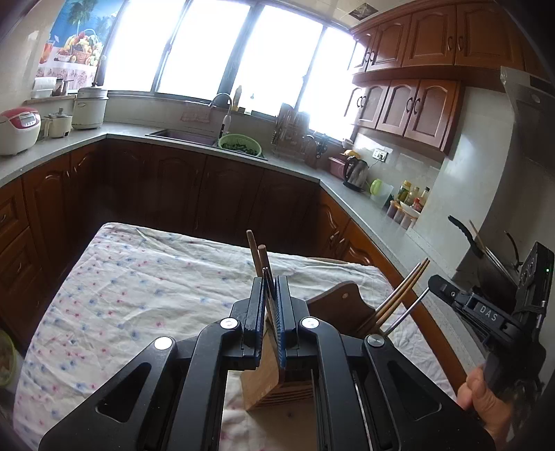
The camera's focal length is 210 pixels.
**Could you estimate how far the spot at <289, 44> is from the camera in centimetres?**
139 cm

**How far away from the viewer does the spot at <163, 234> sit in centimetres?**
44 cm

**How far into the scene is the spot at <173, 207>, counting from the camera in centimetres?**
125 cm

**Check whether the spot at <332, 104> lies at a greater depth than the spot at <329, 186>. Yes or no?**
yes

